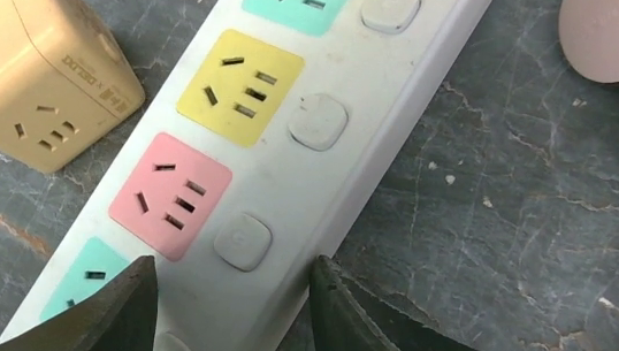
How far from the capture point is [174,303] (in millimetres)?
143

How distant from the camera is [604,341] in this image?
0.477 feet

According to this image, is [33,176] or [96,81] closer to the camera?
[96,81]

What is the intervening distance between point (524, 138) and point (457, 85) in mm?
29

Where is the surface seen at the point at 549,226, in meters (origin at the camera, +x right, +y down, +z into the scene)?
(0.071, 0.016, 0.159)

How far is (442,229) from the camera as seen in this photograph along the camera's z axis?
16.6 cm

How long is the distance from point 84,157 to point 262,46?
0.102 m

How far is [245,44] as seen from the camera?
0.166 meters

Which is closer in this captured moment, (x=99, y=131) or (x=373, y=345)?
(x=373, y=345)

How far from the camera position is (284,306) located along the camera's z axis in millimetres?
142

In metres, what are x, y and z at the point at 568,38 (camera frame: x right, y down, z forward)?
(0.078, -0.041, 0.167)

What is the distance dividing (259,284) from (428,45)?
0.085 m

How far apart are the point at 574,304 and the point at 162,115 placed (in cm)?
13.7

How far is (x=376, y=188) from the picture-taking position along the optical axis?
0.176 m

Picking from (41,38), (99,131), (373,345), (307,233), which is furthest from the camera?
(99,131)

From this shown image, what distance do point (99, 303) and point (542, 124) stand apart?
0.144 m

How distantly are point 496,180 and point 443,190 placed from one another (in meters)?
0.016

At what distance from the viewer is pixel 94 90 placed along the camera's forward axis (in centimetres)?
18.4

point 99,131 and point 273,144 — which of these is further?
point 99,131

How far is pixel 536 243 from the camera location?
15.8 cm

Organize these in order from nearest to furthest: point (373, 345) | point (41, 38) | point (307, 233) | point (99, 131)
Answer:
point (373, 345)
point (307, 233)
point (41, 38)
point (99, 131)

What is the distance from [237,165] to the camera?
15.3 centimetres

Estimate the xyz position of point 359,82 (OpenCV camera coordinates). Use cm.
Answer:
(1.4, -2.7, 15.3)
